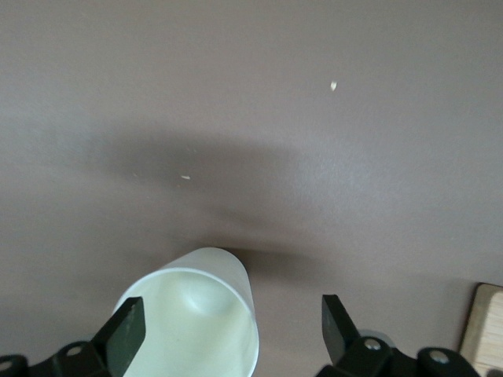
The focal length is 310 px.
how much left or right till im lined up with the cup
Roughly is fine. Tell me briefly.

It comes to 1 in left.

If the gripper moves 1.4 in in the direction it points, is it still short of the cup, or not? Answer yes or no.

yes

